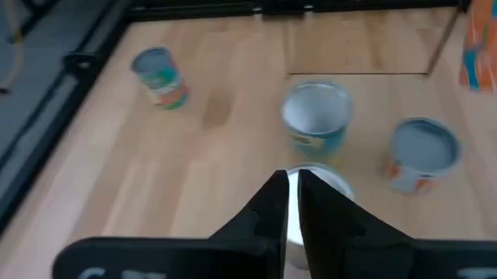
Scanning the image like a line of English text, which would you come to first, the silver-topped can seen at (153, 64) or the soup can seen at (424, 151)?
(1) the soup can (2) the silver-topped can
(2) the silver-topped can
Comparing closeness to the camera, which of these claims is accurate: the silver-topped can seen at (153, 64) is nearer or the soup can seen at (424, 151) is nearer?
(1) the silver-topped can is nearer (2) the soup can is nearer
(2) the soup can is nearer
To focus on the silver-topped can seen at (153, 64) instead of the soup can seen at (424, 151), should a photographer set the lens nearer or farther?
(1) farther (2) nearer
(1) farther
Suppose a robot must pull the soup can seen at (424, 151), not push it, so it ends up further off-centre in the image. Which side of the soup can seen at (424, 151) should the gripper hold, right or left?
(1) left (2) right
(2) right
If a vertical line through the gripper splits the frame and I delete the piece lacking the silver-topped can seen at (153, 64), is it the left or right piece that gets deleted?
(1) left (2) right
(2) right
